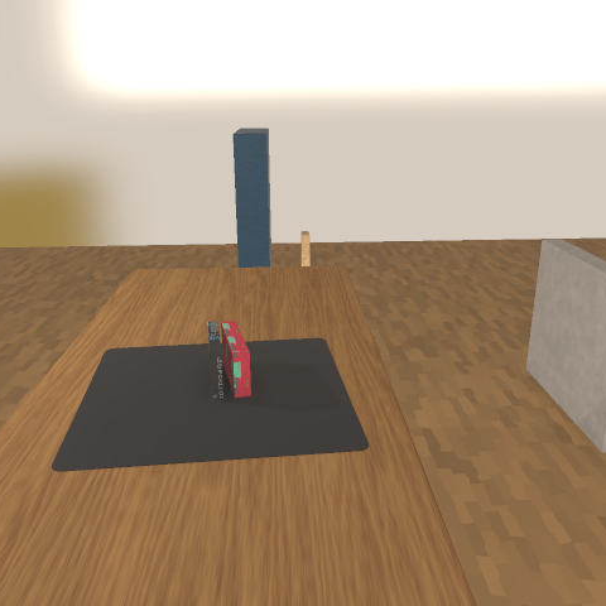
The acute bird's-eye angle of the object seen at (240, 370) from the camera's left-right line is 75 deg.
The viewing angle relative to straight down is 71 deg.
